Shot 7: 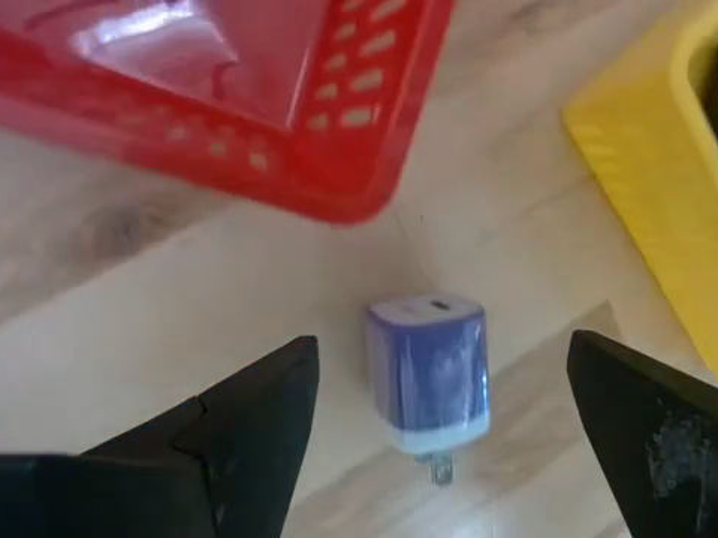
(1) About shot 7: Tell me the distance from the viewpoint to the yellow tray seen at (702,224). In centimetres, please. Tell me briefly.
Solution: It's roughly 11.6 centimeters from the lens.
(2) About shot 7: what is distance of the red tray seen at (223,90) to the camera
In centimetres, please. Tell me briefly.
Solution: Roughly 12.2 centimeters from the viewpoint.
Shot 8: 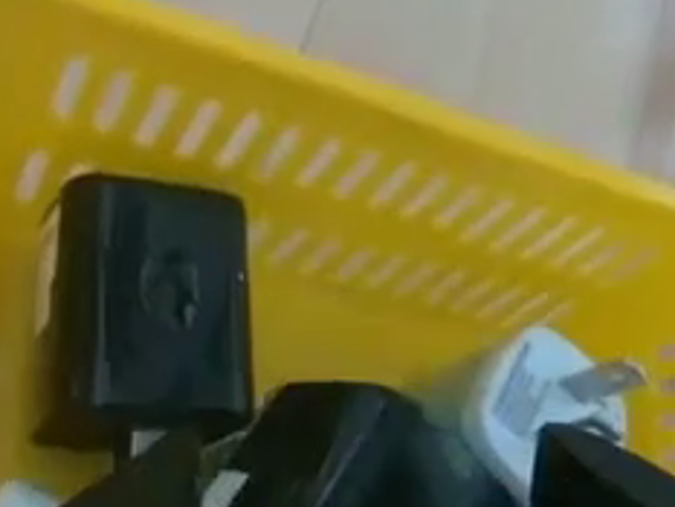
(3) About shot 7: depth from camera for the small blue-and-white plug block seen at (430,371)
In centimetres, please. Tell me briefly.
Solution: It's 12.4 centimeters away.
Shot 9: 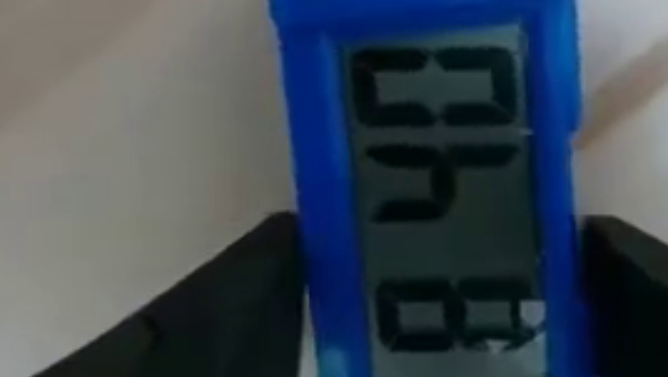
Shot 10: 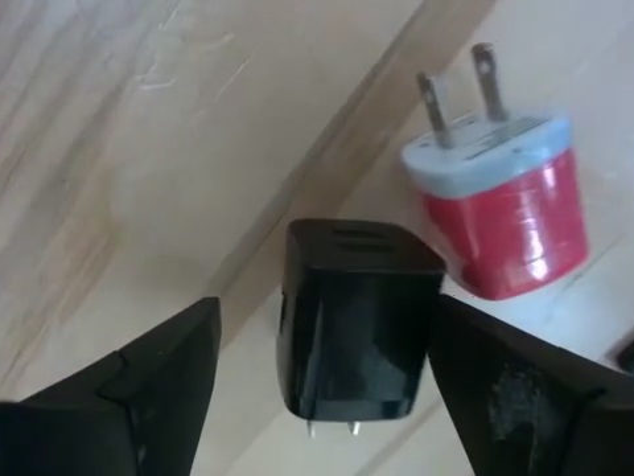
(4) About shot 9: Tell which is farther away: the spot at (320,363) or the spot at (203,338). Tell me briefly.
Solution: Looks like the spot at (320,363).
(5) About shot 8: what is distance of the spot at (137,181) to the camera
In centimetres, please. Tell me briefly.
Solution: 15.3 centimeters or so.
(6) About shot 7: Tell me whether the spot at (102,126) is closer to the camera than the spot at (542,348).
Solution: Yes.
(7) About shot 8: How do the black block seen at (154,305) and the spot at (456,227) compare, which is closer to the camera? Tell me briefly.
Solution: The black block seen at (154,305) is nearer.
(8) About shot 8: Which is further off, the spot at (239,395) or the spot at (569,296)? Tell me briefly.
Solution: Probably the spot at (569,296).
